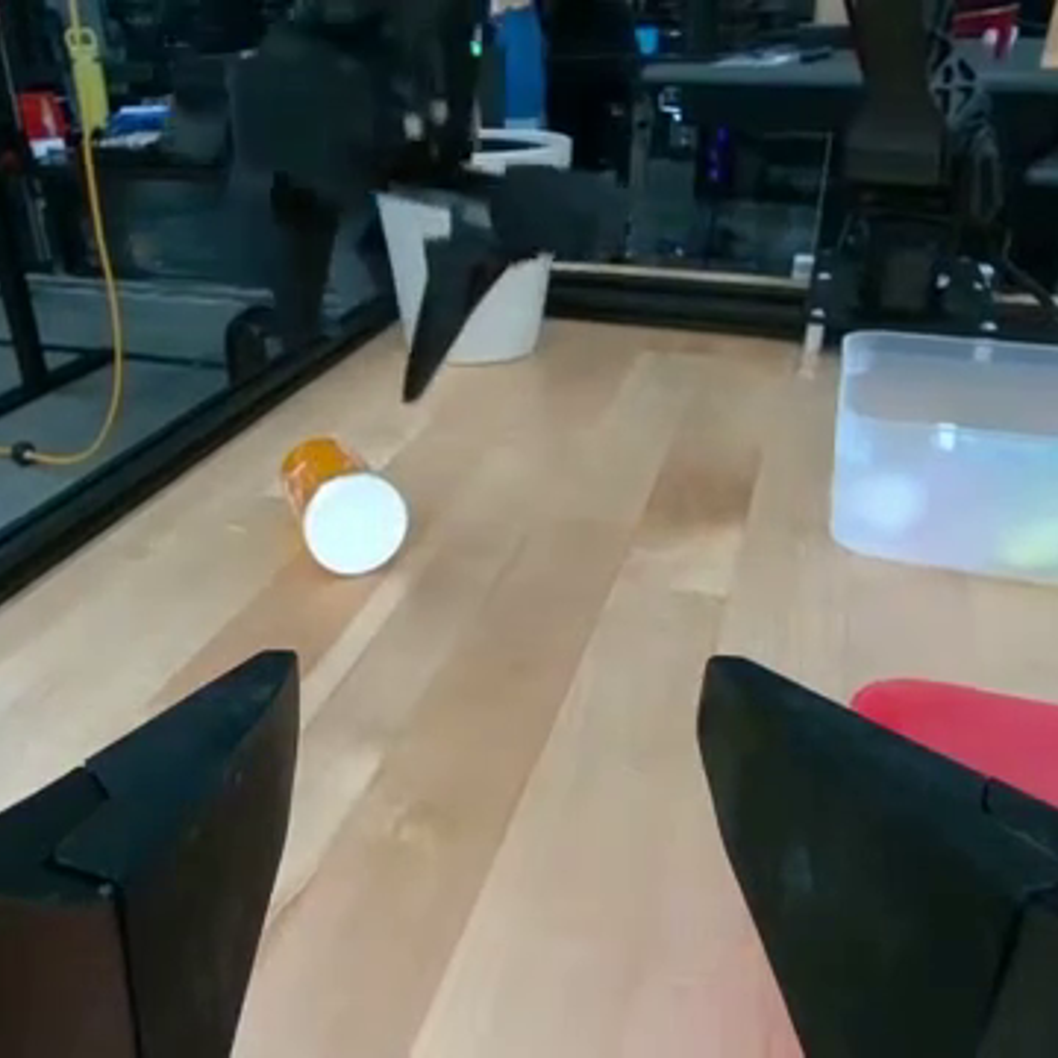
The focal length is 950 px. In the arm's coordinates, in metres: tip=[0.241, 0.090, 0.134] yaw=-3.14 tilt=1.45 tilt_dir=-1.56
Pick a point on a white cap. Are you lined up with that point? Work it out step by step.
White cap: at (357, 518)
Spot straight below the gripper: below the picture
Gap right in the picture: about -0.040 m
Gap up in the picture: about 0.278 m
Picture right, in the arm's axes = (cos(yaw), sin(yaw)) = (cos(-3.14), sin(-3.14)) = (-1.000, -0.002)
Picture up, in the arm's axes = (-sin(yaw), cos(yaw)) = (0.002, -1.000)
Move = gap right * picture right + gap up * picture up = -0.040 * (-1.000, -0.002) + 0.278 * (0.002, -1.000) = (0.041, -0.278) m
Target = tip + move = (0.241, 0.090) + (0.041, -0.278) = (0.282, -0.188) m
Length of the move = sqrt(0.041^2 + (-0.278)^2) = 0.281 m
Lined up (within 0.02 m)? 0.281 >= 0.02, so no
